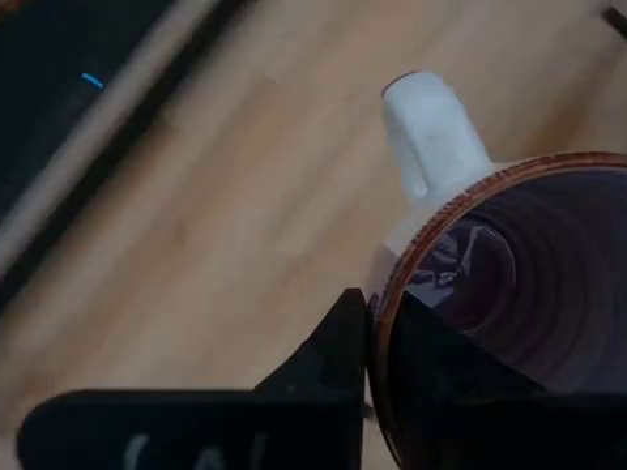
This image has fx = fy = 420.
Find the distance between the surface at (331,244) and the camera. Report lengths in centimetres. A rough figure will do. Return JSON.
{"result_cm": 35}
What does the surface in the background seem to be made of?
It seems to be made of light brown wood.
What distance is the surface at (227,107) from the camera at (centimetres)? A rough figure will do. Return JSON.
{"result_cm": 34}
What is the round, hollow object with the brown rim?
A mug
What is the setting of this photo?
A dimly lit wooden surface
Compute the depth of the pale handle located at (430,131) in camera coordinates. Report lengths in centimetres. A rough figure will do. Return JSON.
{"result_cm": 10}
